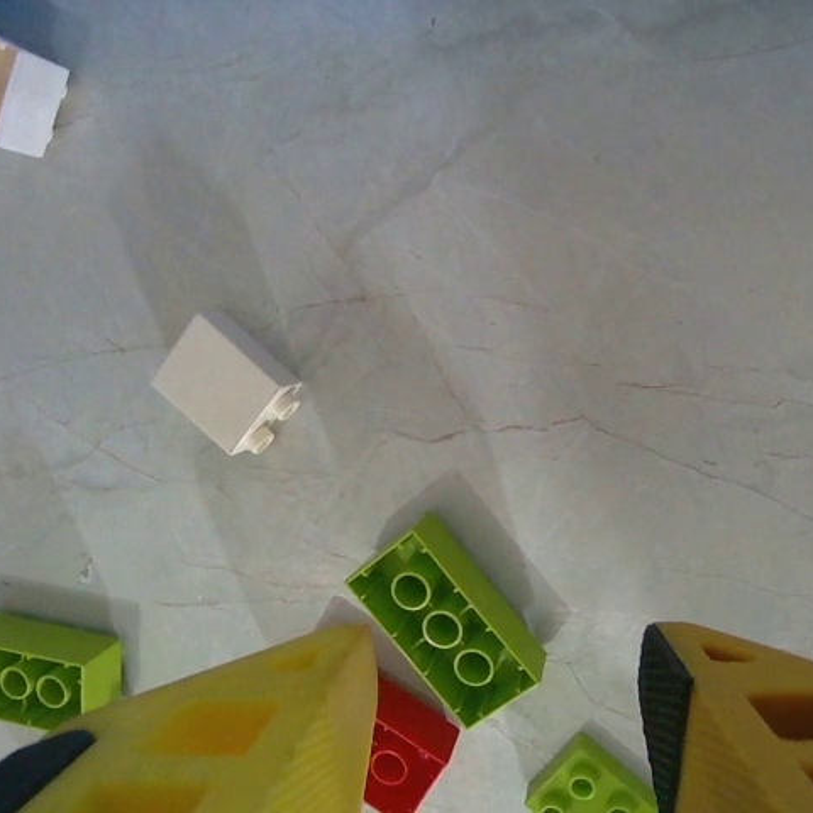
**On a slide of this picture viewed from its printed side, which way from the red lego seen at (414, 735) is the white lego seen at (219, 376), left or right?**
left

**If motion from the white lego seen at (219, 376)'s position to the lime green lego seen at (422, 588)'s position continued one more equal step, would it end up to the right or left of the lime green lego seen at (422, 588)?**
right

